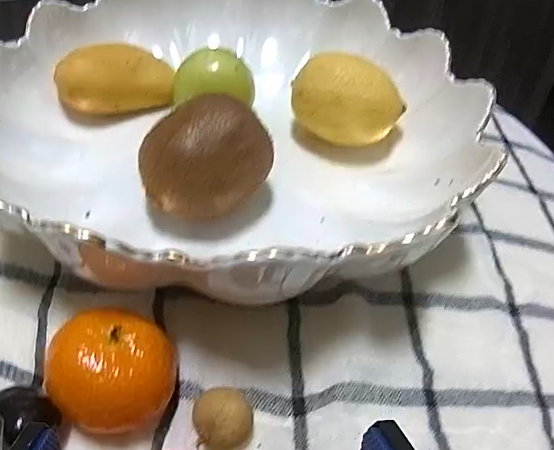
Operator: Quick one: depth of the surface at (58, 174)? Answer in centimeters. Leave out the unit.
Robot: 24.8
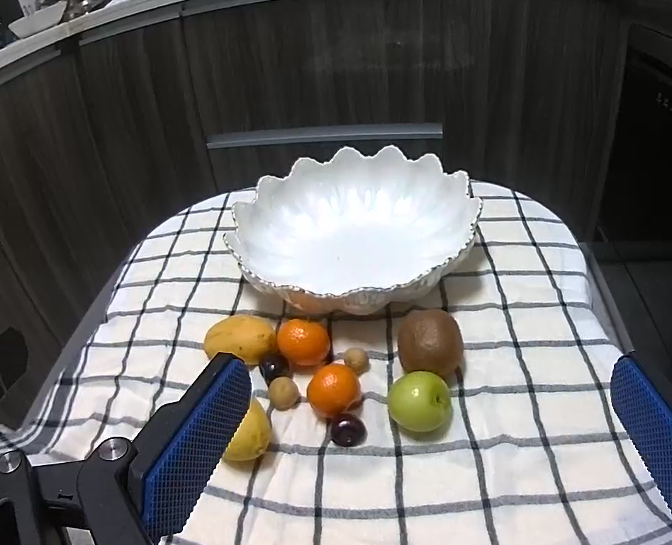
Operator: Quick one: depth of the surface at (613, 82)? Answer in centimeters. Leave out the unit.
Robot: 75.3
